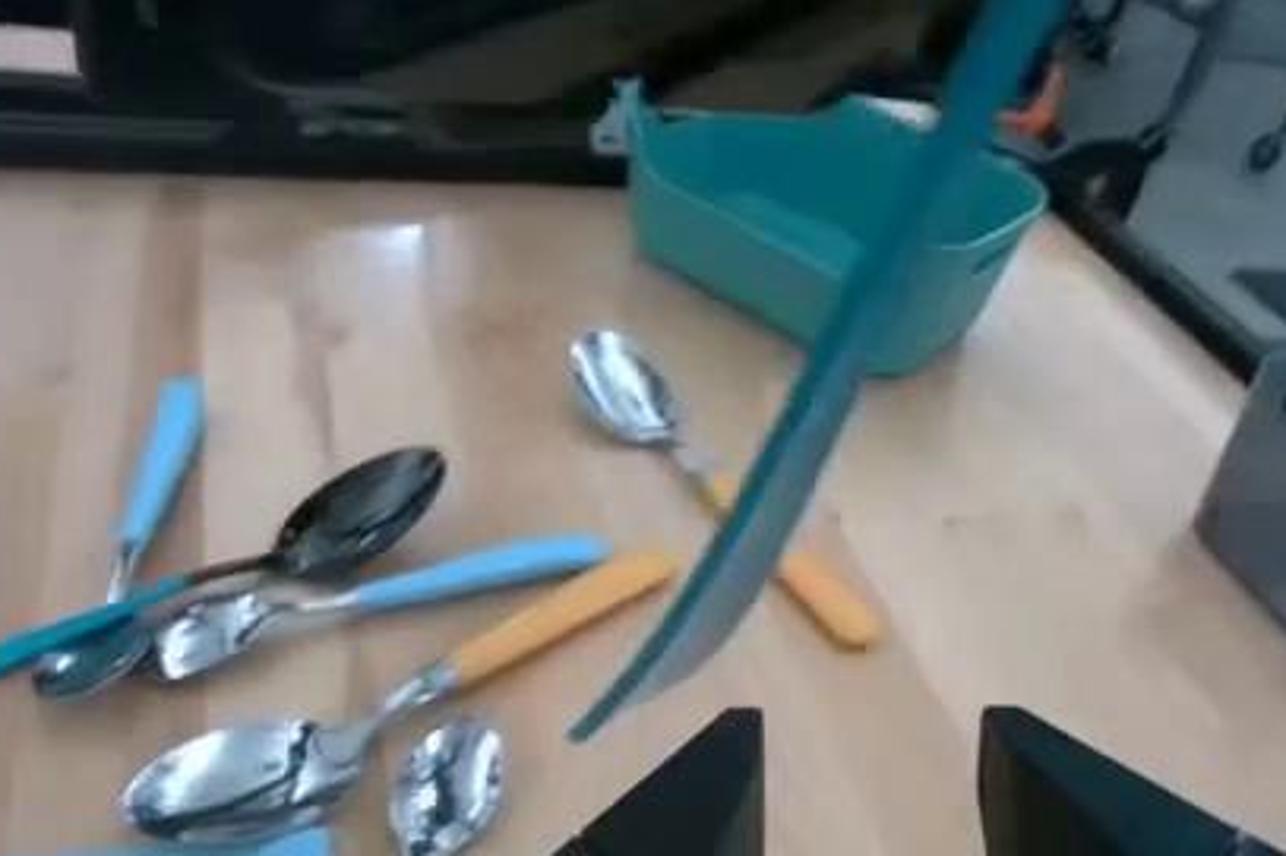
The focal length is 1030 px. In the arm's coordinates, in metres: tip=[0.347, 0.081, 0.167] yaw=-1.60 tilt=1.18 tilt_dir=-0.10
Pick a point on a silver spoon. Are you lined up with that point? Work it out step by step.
Silver spoon: at (437, 813)
Where the gripper would land if lowered straight down: below the picture
Offset right in the picture ≈ -0.078 m
Offset up in the picture ≈ 0.094 m
Picture right, in the arm's axes = (cos(yaw), sin(yaw)) = (cos(-1.60), sin(-1.60)) = (-0.029, -1.000)
Picture up, in the arm's axes = (-sin(yaw), cos(yaw)) = (1.000, -0.029)
Move = offset right · picture right + offset up · picture up = -0.078 · (-0.029, -1.000) + 0.094 · (1.000, -0.029) = (0.096, 0.075) m
New position = tip + move = (0.347, 0.081) + (0.096, 0.075) = (0.443, 0.156) m
Distance to move = √(0.096² + 0.075²) = 0.122 m
Lined up (within 0.02 m)? 0.122 ≥ 0.02, so no
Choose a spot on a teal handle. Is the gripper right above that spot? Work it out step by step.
Teal handle: at (178, 405)
Where the gripper would land if lowered straight down: below the picture
Offset right in the picture ≈ -0.212 m
Offset up in the picture ≈ 0.254 m
Picture right, in the arm's axes = (cos(yaw), sin(yaw)) = (cos(-1.60), sin(-1.60)) = (-0.029, -1.000)
Picture up, in the arm's axes = (-sin(yaw), cos(yaw)) = (1.000, -0.029)
Move = offset right · picture right + offset up · picture up = -0.212 · (-0.029, -1.000) + 0.254 · (1.000, -0.029) = (0.260, 0.205) m
New position = tip + move = (0.347, 0.081) + (0.260, 0.205) = (0.607, 0.286) m
Distance to move = √(0.260² + 0.205²) = 0.331 m
Lined up (within 0.02 m)? 0.331 ≥ 0.02, so no
